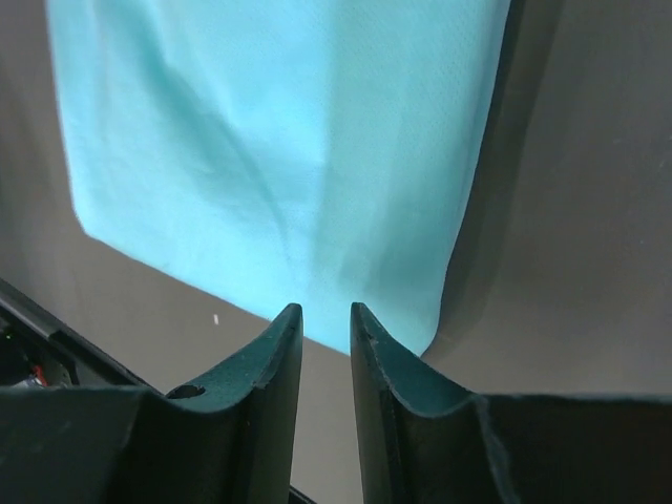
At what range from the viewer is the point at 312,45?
145 mm

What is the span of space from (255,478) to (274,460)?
1.9cm

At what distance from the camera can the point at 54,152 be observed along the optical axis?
0.981 ft

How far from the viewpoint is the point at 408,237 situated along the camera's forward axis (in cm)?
16.1

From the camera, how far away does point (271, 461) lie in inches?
2.94

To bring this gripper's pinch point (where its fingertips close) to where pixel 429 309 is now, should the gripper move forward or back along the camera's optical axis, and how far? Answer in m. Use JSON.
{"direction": "forward", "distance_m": 0.023}

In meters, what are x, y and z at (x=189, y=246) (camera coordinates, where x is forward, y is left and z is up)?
(0.214, 0.076, 0.005)

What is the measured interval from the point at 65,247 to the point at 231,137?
10.03 inches

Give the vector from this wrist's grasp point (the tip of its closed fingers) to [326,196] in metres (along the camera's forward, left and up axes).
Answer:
(0.020, 0.000, 0.044)

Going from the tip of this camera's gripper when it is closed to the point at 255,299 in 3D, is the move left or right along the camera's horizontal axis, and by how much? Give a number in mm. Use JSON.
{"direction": "left", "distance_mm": 38}

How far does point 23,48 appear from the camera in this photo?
269 millimetres

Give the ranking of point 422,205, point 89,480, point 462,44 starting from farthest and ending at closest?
point 422,205 > point 462,44 > point 89,480

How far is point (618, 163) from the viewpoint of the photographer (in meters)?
0.13

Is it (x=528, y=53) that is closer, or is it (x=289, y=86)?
(x=528, y=53)

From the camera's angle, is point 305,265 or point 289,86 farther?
point 305,265

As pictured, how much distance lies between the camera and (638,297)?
137mm

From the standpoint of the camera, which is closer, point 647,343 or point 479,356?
point 647,343

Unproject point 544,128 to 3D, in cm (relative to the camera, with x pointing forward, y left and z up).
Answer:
(13.3, -6.8, 4.1)

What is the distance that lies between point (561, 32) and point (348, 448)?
0.23m

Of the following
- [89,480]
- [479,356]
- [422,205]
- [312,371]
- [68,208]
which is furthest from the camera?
[68,208]

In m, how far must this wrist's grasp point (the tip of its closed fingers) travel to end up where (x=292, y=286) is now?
0.05

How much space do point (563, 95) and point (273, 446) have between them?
0.13m

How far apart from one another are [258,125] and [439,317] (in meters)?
0.11

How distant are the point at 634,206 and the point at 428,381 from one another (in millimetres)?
99

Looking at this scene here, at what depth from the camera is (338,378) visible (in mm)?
230

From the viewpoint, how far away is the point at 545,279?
15.1 cm

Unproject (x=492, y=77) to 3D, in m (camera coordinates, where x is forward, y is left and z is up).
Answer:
(0.131, -0.050, 0.057)
